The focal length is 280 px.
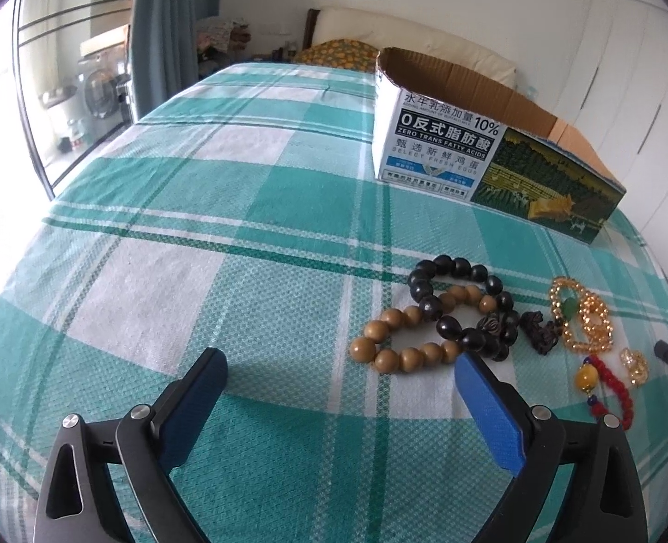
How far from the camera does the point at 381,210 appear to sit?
0.640ft

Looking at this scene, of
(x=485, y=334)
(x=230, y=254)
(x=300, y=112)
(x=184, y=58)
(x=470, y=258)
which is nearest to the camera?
(x=485, y=334)

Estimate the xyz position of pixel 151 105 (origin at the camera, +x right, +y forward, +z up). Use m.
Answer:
(-1.014, 1.138, 0.914)

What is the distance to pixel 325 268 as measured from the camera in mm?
155

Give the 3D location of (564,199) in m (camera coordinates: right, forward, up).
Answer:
(0.217, 0.197, 0.068)

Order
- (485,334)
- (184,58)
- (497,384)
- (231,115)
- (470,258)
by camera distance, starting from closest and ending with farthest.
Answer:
(497,384) < (485,334) < (470,258) < (231,115) < (184,58)

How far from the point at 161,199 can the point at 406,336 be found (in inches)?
7.18

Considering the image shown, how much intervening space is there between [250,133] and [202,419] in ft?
0.821

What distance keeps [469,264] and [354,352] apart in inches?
3.63

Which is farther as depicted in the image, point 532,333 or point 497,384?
point 532,333

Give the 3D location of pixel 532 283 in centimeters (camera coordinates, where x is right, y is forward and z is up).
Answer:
(14.7, 17.4, -0.9)

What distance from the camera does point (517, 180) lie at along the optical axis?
19.7 centimetres

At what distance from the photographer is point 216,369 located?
10.0 centimetres

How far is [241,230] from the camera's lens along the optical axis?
0.537 feet

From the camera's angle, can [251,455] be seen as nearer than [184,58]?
Yes

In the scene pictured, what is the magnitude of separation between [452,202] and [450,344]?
14.1 cm

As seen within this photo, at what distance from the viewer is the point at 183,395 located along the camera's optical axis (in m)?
0.074

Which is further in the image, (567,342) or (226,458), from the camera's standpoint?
(567,342)

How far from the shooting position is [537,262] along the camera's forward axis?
0.627ft

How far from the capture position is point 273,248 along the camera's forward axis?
159 millimetres

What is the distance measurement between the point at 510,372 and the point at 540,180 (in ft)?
0.554

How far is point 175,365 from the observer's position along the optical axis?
0.107 m

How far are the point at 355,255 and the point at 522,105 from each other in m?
0.364
